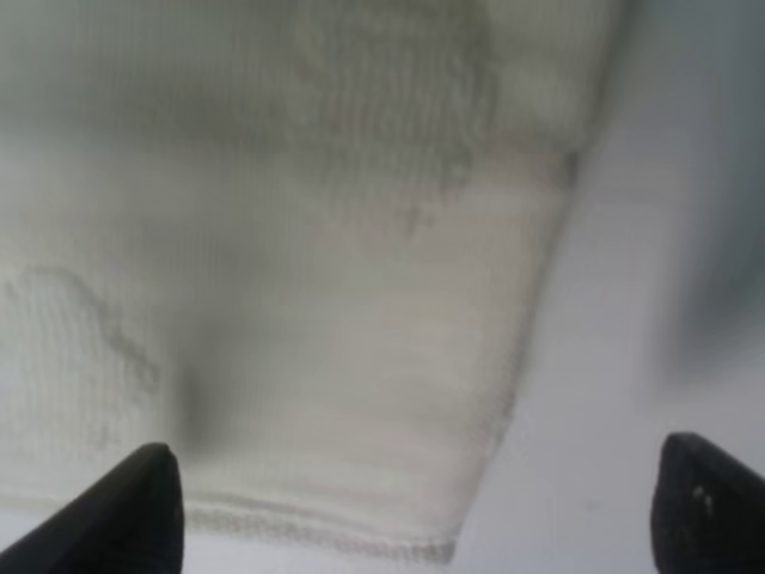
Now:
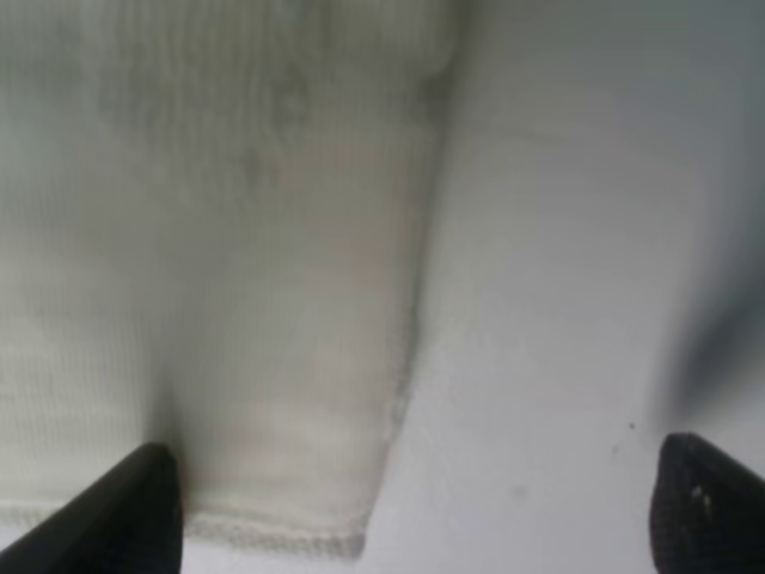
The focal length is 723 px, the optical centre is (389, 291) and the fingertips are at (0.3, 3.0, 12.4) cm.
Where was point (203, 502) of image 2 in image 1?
[314, 510]
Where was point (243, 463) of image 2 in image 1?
[346, 479]
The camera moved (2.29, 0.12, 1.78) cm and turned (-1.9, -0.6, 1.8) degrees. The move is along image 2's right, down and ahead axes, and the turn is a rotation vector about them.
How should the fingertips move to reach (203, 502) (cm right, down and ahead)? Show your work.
In image 1: (314, 510)
Lens distortion: small
With the camera's turn undone = (314, 510) rotated by (1.9, 0.6, -1.8) degrees = (329, 486)
Disparity in x = 329 - 203 = 126 px
Pixels from centre = 329 - 389 = -60 px
Depth = (focal length * move right - pixels from centre * move ahead) / disparity = (723 * 2.29 - (-60) * 1.78) / 126 = (1655.67 - (-106.8)) / 126 = 1762.47 / 126 = 14.0 cm
Right of the camera = (x - centre x) * depth / focal length = (203 - 389) * 14.0 / 723 = -3.6 cm
Down from the camera = (y - centre y) * depth / focal length = (502 - 291) * 14.0 / 723 = 4.1 cm
From the fingertips = (right, down, depth) - fingertips = (-3.6, 4.1, 14.0) - (0.3, 3.0, 12.4) = (-3.9, 1.1, 1.6) cm
If I closed now, would that point be between the fingertips? maybe
